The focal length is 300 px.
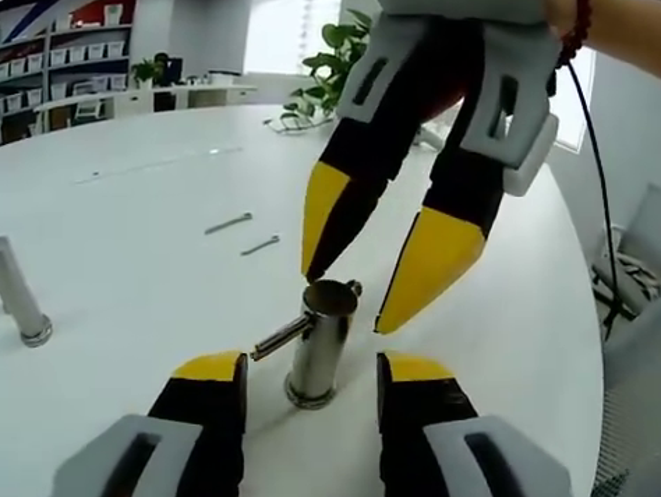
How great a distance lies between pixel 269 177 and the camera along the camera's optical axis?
1.220 feet

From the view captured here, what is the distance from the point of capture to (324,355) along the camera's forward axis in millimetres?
105

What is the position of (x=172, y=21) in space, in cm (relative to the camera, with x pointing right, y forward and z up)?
(-266.8, 337.1, 386.5)

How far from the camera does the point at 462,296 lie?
8.53 inches

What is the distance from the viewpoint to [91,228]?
207 mm

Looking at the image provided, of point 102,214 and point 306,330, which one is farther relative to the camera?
point 102,214

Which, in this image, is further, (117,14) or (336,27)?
(117,14)

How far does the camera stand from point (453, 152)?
0.09 meters

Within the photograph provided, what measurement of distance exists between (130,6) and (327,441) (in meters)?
5.65

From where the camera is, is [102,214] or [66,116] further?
[66,116]

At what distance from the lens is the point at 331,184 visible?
0.11m

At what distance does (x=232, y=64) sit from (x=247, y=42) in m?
0.48

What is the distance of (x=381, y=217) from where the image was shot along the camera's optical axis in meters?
0.32

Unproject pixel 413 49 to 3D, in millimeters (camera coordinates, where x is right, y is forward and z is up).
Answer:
(35, 94, 77)

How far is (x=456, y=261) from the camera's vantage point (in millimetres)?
84

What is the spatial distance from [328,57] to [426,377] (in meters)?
0.74

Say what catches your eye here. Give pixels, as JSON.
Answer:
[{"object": "cotter pin", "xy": [275, 339]}]
